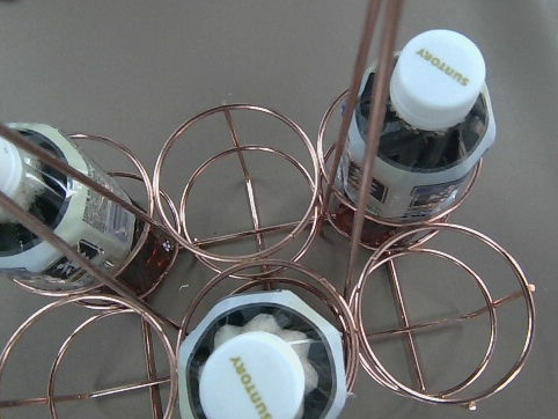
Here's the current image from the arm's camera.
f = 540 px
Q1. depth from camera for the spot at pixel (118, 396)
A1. 36.1 cm

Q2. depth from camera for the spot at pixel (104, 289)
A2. 30.4 cm

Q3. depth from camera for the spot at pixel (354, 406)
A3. 35.1 cm

